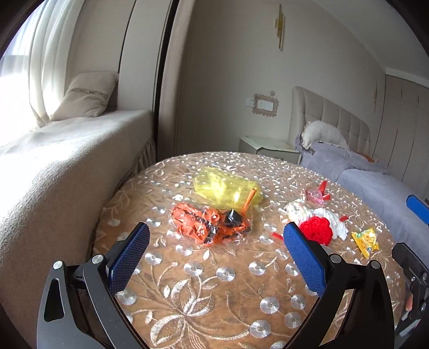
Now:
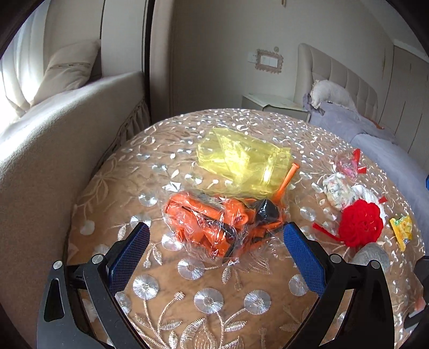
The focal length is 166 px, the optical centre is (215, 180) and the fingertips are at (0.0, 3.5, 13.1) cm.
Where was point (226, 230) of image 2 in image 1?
[206, 222]
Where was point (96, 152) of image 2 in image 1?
[117, 175]
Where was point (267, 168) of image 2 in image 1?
[237, 192]
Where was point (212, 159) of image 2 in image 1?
[203, 187]
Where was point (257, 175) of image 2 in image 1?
[231, 197]
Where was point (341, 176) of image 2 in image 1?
[301, 201]
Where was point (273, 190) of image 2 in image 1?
[239, 206]
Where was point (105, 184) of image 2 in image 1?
[127, 197]
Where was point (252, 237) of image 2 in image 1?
[224, 234]
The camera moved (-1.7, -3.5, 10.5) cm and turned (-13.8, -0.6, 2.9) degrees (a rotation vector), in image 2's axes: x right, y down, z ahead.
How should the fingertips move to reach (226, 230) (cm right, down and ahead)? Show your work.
In image 1: (206, 222)
Lens distortion: small
With the camera's turn undone = (206, 222) rotated by (13.8, 0.6, -2.9) degrees = (209, 182)
Disparity in y = 182 - 230 = -48 px
Pixels from centre = 182 - 180 = 2 px
Depth = (focal length * move down - pixels from centre * move ahead) / disparity = (166 * (-3.5) - 2 * 10.5) / (-48) = (-581 - 21) / (-48) = -602 / (-48) = 12.5 cm
Right of the camera: about 0.9 cm
Down from the camera: about 3.9 cm
From the fingertips = (right, down, depth) - fingertips = (0.9, 3.9, 12.5) - (0.0, 3.5, 13.1) = (0.9, 0.4, -0.6) cm
If I closed now, would that point be between the fingertips? yes
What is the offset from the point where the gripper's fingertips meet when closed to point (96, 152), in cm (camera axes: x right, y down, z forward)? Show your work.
In image 1: (117, 175)
Lens distortion: too large to triangulate
Depth: about 24.7 cm
Right of the camera: about -22.2 cm
Down from the camera: about -5.2 cm
From the fingertips = (right, down, depth) - fingertips = (-22.2, -5.2, 24.7) - (0.0, 3.5, 13.1) = (-22.2, -8.7, 11.6) cm
If I closed now, would that point be between the fingertips? no
